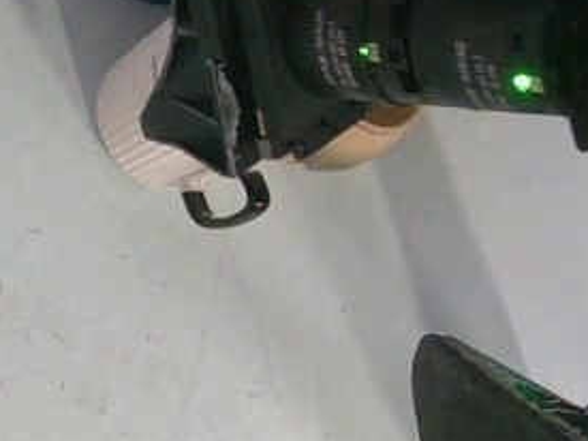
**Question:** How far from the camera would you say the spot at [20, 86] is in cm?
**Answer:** 49.9

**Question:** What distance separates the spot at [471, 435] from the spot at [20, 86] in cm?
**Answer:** 42.6

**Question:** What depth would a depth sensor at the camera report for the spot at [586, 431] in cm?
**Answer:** 10.4

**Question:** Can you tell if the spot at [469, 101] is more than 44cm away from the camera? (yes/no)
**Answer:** no

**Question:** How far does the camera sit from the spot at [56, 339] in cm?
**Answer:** 48.1

